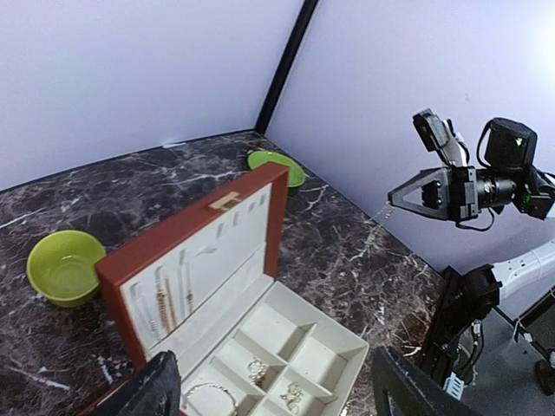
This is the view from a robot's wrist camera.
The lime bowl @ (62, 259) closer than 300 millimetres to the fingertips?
No
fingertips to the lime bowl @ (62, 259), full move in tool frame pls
300 millimetres to the left, then 121 millimetres down, then 227 millimetres forward
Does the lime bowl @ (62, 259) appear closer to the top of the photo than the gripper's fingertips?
Yes
